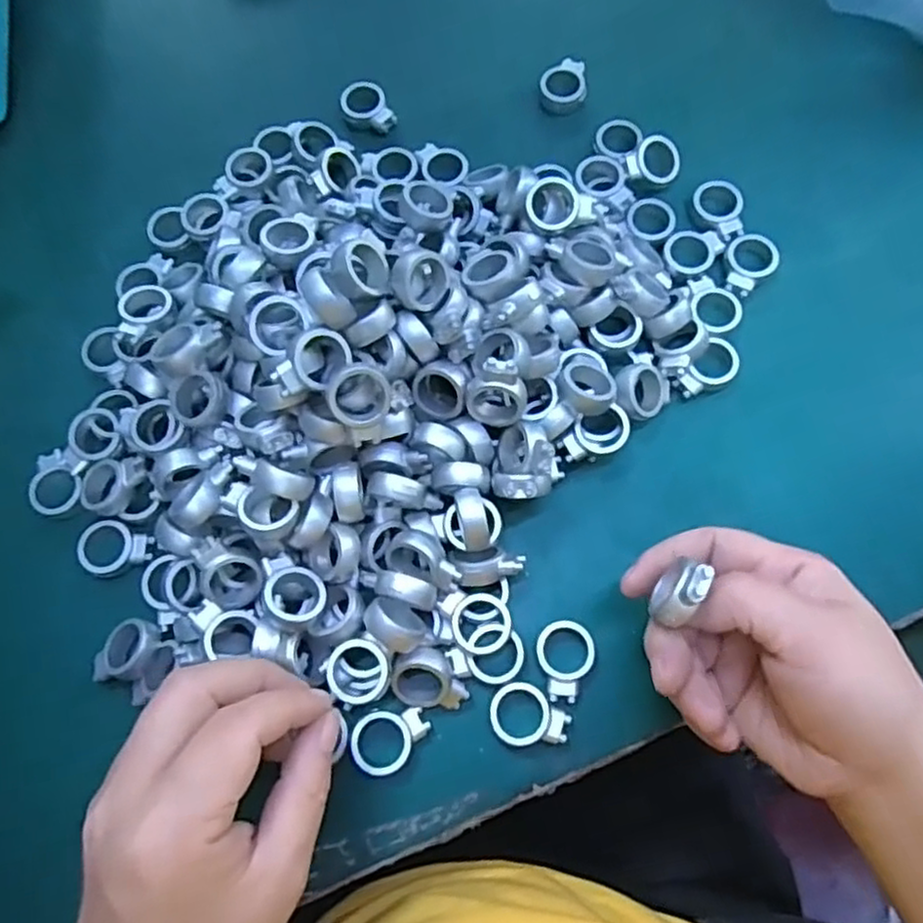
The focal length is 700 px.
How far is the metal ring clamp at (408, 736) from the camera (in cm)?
30.0
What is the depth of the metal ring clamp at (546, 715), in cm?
30.2
